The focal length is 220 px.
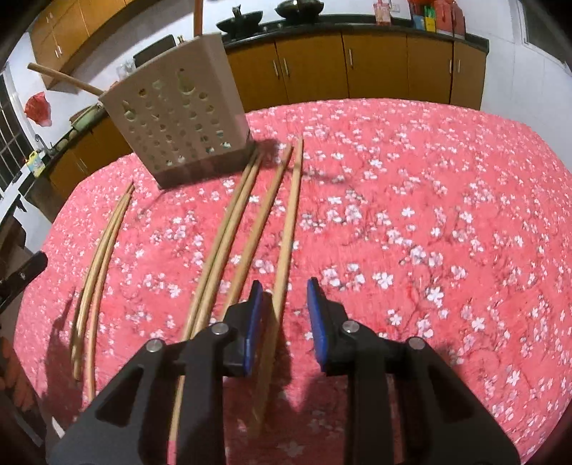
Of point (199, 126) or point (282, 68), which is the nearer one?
point (199, 126)

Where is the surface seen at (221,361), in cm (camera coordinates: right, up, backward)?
(-2.2, -4.5, -6.5)

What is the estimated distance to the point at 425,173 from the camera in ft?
0.549

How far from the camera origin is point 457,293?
0.334ft

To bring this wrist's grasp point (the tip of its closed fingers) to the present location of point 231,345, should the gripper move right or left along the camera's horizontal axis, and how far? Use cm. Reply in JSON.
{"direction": "left", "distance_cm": 2.1}

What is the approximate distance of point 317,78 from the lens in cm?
103.5

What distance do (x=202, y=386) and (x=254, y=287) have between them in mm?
64

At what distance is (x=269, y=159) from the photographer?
0.722ft

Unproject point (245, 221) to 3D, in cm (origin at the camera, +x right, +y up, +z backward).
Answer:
(-3.2, 0.9, -17.2)

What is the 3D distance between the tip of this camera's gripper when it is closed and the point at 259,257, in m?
0.033

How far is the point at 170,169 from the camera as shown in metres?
0.215

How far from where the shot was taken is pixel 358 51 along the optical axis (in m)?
0.870

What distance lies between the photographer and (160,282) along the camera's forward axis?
0.499 ft

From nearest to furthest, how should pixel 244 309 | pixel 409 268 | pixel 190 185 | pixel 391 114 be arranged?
pixel 244 309 < pixel 409 268 < pixel 190 185 < pixel 391 114

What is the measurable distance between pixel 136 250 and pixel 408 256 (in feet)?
0.761

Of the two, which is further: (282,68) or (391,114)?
(282,68)

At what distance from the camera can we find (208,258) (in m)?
0.152

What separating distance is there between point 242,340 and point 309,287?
0.048 m

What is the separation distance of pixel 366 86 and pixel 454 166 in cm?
125.3

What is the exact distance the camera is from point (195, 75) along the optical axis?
0.134m

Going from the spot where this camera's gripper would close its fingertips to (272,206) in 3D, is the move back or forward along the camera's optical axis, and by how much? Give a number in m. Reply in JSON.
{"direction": "forward", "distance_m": 0.047}

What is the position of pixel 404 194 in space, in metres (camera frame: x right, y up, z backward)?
(0.098, 0.032, -0.160)

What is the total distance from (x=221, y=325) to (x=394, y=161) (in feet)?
0.649

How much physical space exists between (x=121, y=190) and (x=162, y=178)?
0.121m

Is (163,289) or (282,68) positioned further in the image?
(282,68)

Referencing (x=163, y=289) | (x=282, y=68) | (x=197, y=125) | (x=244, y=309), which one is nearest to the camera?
(x=244, y=309)

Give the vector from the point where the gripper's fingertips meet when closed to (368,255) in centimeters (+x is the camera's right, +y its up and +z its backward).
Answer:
(5.2, 2.2, -0.4)
